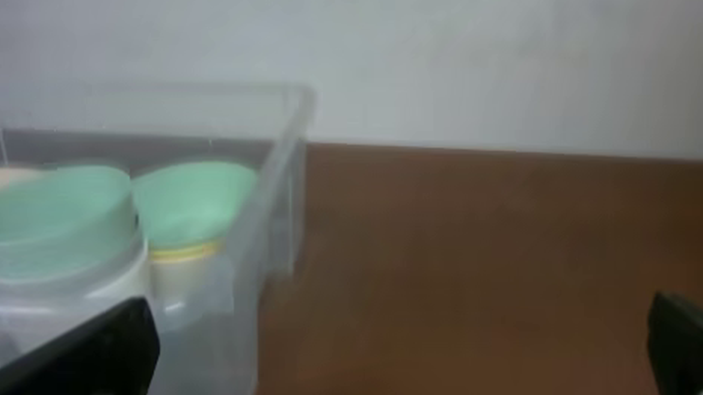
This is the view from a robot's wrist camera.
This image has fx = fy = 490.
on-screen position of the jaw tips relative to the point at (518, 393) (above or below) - Above
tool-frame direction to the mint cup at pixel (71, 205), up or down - Down
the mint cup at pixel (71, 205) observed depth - 11.2 inches
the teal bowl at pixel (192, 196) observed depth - 16.8 inches
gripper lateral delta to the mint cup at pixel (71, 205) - Left: 7.4 inches
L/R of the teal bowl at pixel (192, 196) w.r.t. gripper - Left
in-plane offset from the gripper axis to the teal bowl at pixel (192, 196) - Left: 6.9 inches, then down: 5.8 inches
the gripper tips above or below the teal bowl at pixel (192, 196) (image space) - Below
